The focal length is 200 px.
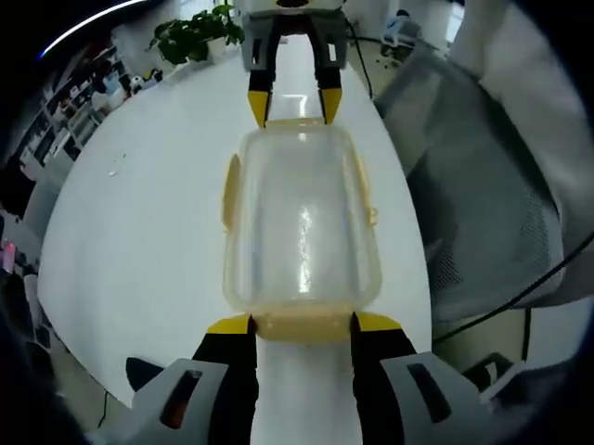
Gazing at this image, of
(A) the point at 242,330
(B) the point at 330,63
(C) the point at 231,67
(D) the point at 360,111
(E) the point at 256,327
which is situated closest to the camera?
(A) the point at 242,330

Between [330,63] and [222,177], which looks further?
[222,177]

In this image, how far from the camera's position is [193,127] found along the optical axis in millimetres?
333

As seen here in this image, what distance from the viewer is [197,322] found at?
0.598ft

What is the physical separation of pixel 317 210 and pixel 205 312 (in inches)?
6.69

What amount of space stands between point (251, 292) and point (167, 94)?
739 mm

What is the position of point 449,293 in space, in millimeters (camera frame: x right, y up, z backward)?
(181, -86, -180)

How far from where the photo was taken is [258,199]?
209 mm

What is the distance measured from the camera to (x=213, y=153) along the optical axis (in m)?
0.291

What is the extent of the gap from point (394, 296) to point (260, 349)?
0.158 m

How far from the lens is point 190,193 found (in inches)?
10.13

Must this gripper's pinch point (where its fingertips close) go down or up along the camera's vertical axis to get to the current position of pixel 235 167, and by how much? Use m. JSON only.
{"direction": "up", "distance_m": 0.095}

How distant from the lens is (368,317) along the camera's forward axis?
0.311ft

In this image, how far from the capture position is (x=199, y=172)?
10.79 inches

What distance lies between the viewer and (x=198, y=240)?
8.88 inches

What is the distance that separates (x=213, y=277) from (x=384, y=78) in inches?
116.24

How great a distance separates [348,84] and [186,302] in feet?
1.805

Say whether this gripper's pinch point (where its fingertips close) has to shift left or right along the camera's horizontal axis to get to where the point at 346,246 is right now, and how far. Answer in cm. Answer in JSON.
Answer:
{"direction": "right", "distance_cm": 4.6}

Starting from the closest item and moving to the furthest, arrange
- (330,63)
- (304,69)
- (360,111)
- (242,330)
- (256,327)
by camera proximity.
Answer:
(242,330)
(256,327)
(330,63)
(360,111)
(304,69)

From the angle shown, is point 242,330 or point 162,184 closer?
point 242,330

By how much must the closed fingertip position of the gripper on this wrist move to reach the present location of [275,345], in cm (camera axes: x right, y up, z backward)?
(-2.5, -7.6, -5.1)

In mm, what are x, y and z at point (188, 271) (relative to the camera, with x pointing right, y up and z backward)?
(-139, -59, -208)

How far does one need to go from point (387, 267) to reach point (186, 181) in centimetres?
31.1

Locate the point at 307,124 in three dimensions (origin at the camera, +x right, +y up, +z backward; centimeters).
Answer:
(0.6, 10.5, -19.1)

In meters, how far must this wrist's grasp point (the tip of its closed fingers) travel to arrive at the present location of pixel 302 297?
0.052

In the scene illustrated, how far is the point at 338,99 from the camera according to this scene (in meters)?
0.169
